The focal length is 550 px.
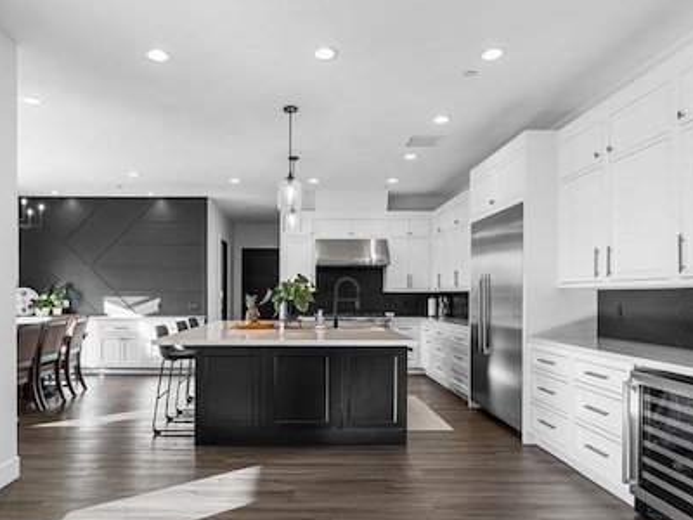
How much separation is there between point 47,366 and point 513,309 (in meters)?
4.96

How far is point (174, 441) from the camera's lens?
437 cm

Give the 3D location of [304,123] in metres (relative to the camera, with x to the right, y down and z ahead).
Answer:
(-0.41, -1.25, 5.21)

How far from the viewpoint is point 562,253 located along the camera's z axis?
458cm

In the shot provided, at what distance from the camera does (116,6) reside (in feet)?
9.99

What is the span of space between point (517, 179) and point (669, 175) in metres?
1.66

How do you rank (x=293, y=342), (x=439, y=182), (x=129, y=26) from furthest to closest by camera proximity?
(x=439, y=182)
(x=293, y=342)
(x=129, y=26)

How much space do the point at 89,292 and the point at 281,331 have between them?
196 inches

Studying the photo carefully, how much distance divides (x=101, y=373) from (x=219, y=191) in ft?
10.9

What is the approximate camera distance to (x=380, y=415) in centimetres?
441

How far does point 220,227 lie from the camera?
983 cm

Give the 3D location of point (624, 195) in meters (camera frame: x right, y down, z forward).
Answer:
(1.76, -0.40, 3.72)

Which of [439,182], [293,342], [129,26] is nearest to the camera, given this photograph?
[129,26]

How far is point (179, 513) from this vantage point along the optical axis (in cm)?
286

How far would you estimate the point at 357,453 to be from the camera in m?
4.15

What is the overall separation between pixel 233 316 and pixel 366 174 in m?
5.10

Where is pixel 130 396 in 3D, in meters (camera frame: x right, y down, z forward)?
(-2.61, 1.64, 6.38)

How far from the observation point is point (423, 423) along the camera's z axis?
5.14m

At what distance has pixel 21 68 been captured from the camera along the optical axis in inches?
151

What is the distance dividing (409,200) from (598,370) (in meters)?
6.07

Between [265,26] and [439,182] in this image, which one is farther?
[439,182]

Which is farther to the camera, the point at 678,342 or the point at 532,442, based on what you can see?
the point at 532,442
